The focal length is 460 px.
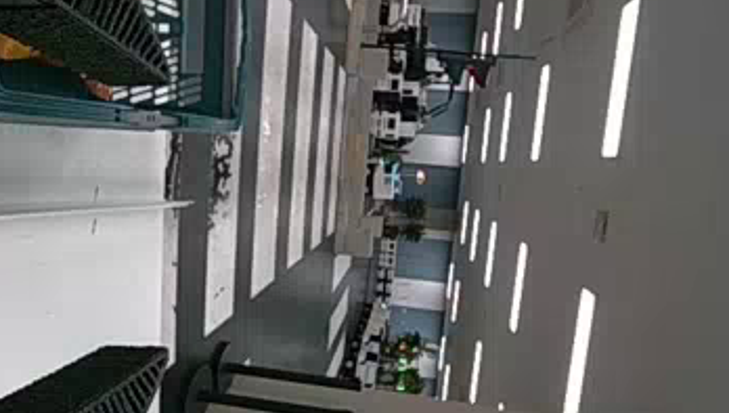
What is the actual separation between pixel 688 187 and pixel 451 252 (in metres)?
12.075

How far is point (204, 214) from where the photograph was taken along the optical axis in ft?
7.875

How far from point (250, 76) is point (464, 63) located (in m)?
4.193

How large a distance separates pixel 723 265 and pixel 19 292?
2.978 meters

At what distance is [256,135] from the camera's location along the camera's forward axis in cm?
309.2

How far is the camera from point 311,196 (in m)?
4.921

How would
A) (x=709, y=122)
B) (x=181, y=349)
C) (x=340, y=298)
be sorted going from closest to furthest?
(x=181, y=349) → (x=709, y=122) → (x=340, y=298)

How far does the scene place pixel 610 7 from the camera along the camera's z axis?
4320 millimetres

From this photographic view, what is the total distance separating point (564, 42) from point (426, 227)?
31.504 ft

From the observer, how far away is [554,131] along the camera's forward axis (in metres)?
5.687

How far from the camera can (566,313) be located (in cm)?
452.0

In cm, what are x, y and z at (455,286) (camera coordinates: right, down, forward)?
(263.6, 233.3, 1337.1)

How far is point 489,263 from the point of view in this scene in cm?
884.3

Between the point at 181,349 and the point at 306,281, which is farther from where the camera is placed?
the point at 306,281

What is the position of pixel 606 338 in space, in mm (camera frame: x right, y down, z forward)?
(1890, 1039, 3624)

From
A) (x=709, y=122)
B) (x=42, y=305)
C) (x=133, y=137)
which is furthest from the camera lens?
(x=709, y=122)

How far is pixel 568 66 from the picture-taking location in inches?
210.96

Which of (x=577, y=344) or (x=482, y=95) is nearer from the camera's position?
(x=577, y=344)

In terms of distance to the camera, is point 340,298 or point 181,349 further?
point 340,298

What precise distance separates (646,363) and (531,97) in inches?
188.92

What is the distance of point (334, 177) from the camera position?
6169mm

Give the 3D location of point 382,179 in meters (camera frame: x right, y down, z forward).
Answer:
(0.354, -0.558, 9.463)

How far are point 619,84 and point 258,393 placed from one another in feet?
12.204
